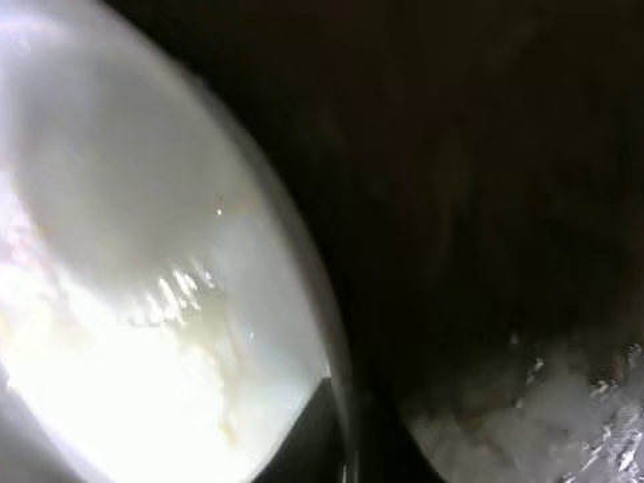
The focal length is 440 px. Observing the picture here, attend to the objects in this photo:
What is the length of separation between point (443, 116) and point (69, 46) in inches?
3.79

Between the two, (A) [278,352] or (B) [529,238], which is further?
(A) [278,352]

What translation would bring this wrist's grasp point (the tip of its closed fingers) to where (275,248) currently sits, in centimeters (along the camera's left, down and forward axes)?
(1.6, -3.3, 0.4)

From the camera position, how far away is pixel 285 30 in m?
0.09

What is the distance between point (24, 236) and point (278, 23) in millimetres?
109

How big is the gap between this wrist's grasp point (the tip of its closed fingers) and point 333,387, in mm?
7

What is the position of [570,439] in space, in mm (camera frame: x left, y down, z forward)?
(-47, 37, 78)

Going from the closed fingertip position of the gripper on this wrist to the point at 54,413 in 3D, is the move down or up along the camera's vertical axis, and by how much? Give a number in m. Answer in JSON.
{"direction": "down", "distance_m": 0.029}

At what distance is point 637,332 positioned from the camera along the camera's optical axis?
68 mm

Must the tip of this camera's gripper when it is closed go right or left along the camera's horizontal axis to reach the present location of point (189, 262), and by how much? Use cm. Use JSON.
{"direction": "left", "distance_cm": 3.9}

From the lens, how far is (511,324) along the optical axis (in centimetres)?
7.8

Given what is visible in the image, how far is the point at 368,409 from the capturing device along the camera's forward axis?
76mm

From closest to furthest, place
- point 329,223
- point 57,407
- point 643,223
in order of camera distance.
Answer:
point 643,223 → point 329,223 → point 57,407

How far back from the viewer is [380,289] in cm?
9.0

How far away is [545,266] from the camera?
7.3 centimetres

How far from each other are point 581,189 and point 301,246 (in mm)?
55

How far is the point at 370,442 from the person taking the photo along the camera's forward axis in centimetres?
6.6

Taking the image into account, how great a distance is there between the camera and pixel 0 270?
15.1cm

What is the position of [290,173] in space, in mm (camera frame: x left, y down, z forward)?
(6, -14, 93)

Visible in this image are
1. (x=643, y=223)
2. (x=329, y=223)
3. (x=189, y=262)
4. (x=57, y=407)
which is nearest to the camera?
(x=643, y=223)

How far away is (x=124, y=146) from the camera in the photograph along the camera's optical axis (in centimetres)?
11.3

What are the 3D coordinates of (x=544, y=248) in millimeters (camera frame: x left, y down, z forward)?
(-38, 1, 72)

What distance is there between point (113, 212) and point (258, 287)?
0.157ft

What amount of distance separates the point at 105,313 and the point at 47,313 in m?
0.03

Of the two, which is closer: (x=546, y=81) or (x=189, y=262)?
(x=546, y=81)

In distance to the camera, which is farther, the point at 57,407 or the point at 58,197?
the point at 57,407

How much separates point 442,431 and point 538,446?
0.02m
